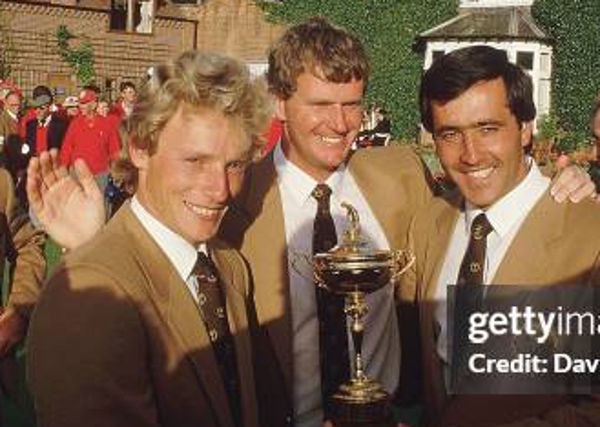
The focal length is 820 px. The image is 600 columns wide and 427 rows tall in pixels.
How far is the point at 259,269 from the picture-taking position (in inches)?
108

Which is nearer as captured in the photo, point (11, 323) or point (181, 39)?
point (11, 323)

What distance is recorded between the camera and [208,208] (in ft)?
6.93

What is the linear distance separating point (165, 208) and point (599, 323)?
121cm

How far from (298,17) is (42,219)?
30214 millimetres

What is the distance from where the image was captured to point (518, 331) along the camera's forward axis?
2.28 meters

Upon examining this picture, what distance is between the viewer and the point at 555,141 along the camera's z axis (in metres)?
24.1

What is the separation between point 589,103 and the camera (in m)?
24.0

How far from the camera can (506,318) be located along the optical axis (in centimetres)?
234

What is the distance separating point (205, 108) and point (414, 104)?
2622 centimetres

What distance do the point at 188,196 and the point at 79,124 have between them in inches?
415

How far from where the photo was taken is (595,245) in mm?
2259

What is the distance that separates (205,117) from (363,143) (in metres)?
14.7

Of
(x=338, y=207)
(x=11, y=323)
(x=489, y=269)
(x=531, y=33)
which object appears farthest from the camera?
(x=531, y=33)

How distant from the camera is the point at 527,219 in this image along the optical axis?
2389mm

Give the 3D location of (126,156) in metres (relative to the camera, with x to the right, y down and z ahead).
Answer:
(-0.48, -0.16, 2.29)

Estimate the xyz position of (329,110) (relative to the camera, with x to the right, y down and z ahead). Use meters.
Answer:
(0.11, -0.37, 2.95)

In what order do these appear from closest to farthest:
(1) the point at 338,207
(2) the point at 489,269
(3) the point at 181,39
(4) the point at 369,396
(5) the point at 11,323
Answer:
(4) the point at 369,396 < (2) the point at 489,269 < (1) the point at 338,207 < (5) the point at 11,323 < (3) the point at 181,39

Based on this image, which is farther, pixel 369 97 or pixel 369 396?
pixel 369 97

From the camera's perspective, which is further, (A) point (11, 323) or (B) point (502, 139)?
(A) point (11, 323)

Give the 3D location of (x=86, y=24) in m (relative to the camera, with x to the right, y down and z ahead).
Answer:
(-9.49, -8.43, 37.01)

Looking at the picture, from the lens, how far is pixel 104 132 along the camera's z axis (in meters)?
12.1

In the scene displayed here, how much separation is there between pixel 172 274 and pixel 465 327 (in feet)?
2.93
